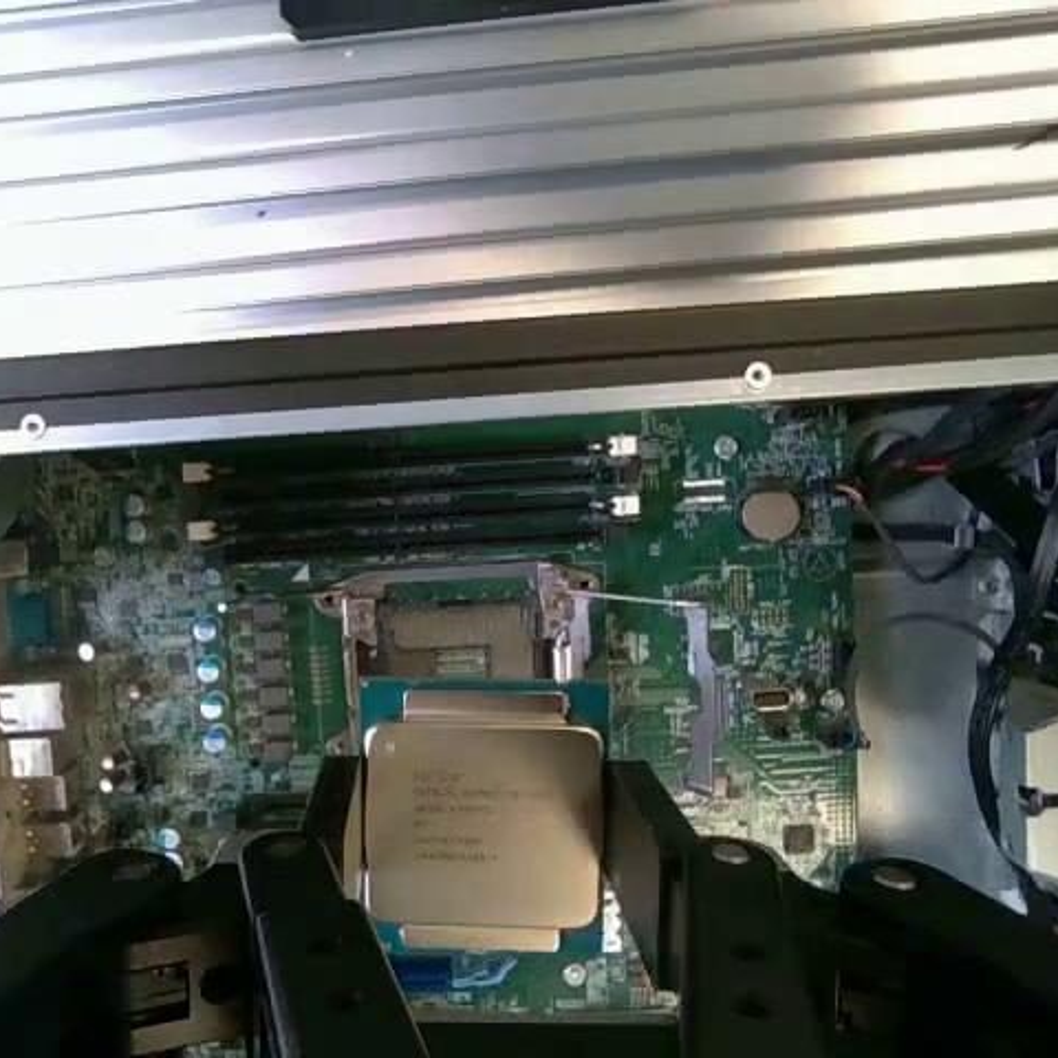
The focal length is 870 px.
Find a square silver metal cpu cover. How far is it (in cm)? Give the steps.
Location: (483, 816)
Endpoints: (482, 725), (485, 928)
Apparent span = √((485 - 482)² + (928 - 725)²) = 203 px
Physical span ≈ 3.2 cm
Distance from the camera = focal length × physical span / apparent span = 870 × 3.2 / 203 = 13.7 cm
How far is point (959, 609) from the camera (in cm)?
32.2
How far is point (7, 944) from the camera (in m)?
0.086
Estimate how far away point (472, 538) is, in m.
0.312
